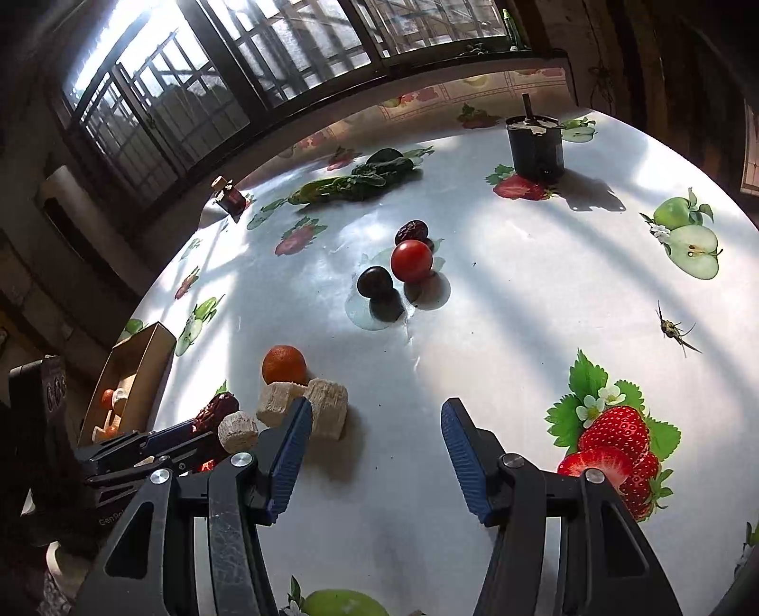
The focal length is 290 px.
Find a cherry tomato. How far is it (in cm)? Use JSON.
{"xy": [412, 257], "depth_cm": 19.4}
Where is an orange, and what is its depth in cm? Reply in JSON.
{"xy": [283, 364], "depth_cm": 17.9}
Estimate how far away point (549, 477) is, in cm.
6.4
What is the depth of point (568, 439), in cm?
10.7
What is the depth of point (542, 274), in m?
0.168
